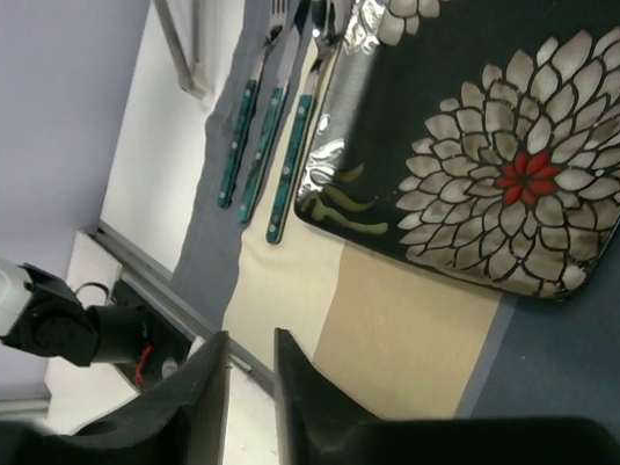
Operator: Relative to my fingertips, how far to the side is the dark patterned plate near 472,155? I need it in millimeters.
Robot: Right 116 mm.
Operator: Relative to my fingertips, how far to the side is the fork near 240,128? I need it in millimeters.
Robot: Left 17 mm.
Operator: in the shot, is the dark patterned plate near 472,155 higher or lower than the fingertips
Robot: Higher.
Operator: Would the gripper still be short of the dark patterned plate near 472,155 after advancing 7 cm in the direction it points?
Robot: Yes.
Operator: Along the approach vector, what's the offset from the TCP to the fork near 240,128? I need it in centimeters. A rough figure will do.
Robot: 28 cm.
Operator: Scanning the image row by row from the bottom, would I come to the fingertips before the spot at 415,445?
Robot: No.
